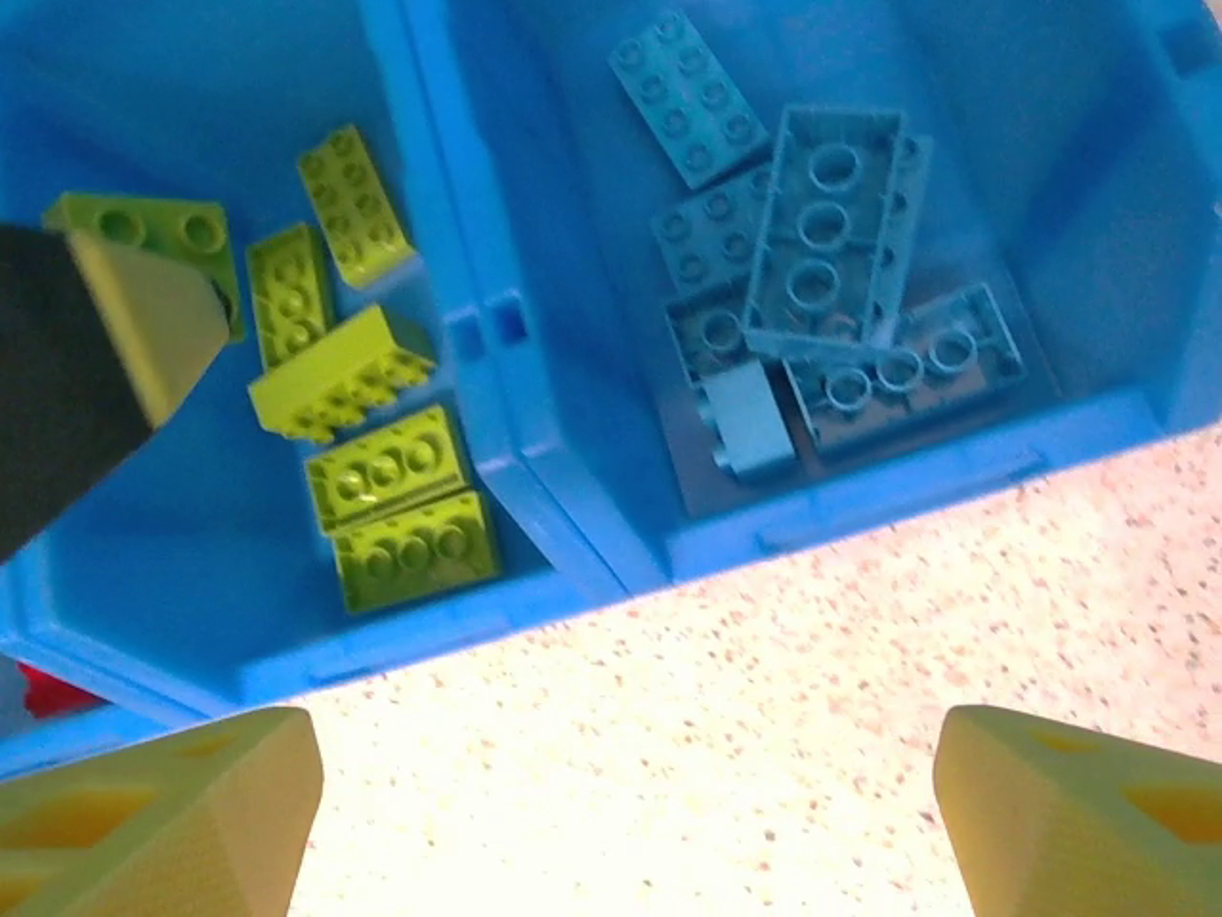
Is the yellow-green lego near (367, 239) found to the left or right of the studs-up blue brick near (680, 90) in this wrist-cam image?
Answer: left
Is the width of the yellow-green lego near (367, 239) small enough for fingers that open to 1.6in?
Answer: yes
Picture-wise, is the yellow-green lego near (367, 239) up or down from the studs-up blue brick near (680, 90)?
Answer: down
